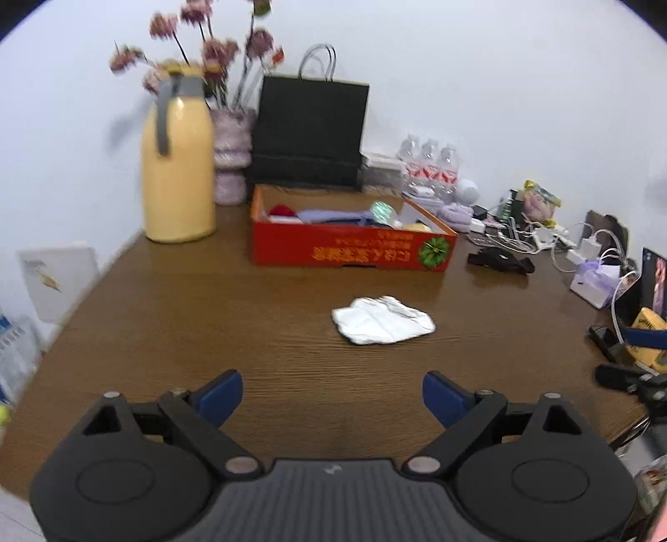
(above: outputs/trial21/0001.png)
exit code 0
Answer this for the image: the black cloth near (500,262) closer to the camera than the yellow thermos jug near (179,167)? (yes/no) No.
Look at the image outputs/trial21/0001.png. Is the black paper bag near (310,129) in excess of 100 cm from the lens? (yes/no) No.
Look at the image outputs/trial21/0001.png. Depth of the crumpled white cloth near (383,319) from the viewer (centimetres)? About 35.6 cm.
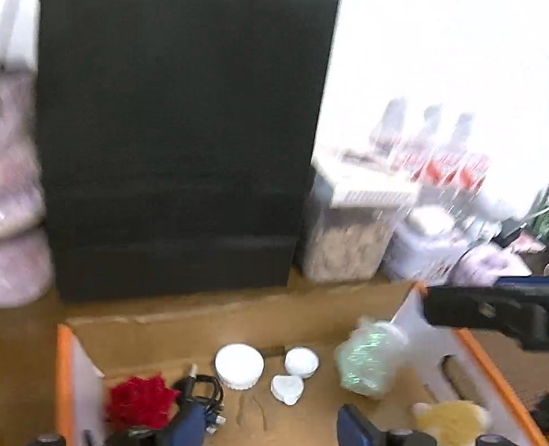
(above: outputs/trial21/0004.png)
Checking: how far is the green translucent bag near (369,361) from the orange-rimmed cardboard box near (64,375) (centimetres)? Roughly 24.1 cm in a straight line.
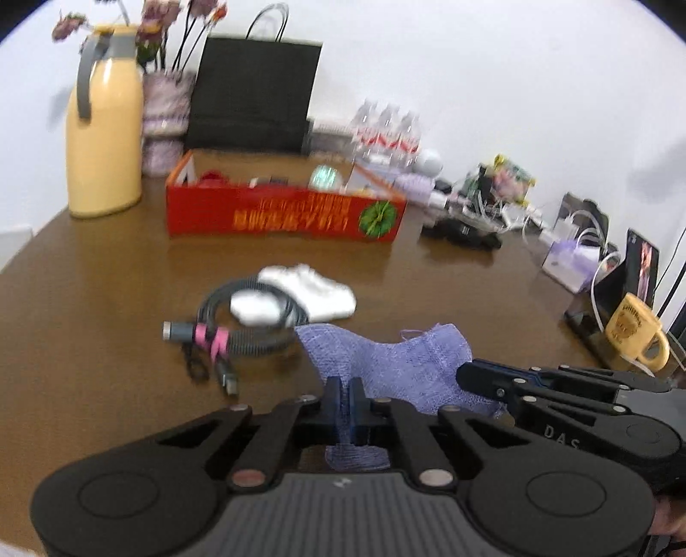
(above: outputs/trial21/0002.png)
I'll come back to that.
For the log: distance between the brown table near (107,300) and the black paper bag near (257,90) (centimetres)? About 52.9 cm apart.
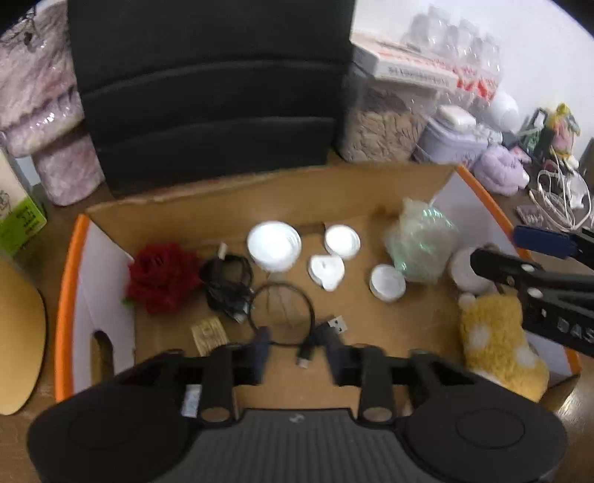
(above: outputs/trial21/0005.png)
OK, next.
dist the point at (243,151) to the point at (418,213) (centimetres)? Around 18.4 cm, point to point.
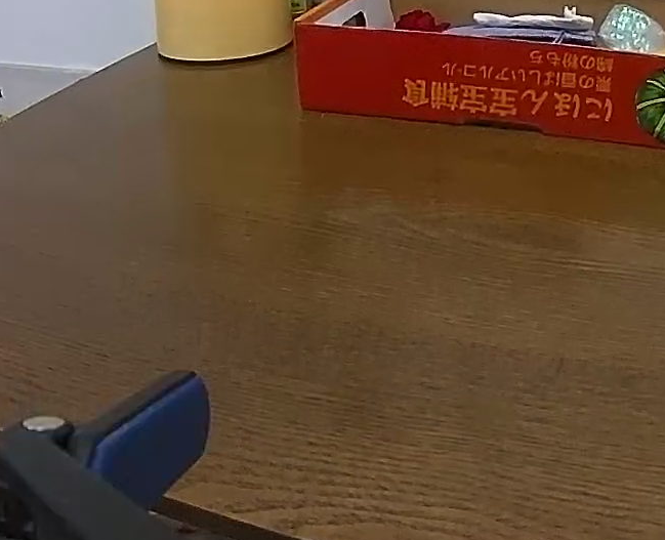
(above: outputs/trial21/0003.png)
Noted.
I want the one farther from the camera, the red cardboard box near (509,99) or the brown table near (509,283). The farther one is the red cardboard box.
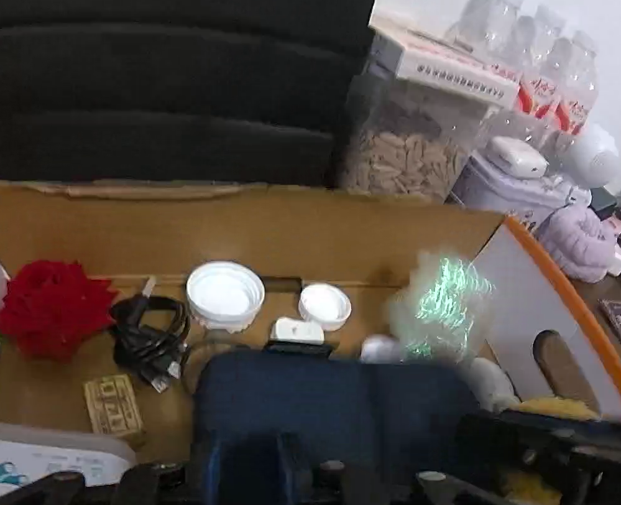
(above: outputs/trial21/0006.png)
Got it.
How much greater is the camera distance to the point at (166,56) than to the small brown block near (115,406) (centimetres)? Just about 9.3 cm.
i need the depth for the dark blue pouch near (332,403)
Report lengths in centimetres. The depth is 18.0 cm.
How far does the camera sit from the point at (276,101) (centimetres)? I'd say 30.7 cm.
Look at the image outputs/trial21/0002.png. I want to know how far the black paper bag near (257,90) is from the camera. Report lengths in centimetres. Its depth is about 52.6 cm.
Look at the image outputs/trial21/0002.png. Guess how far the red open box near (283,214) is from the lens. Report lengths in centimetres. Somewhere near 39.0 cm.
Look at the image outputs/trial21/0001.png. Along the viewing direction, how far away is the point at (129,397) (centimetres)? Estimated at 22.0 cm.
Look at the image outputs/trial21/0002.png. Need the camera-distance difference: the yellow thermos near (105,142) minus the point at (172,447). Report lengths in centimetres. By about 25.6 cm.
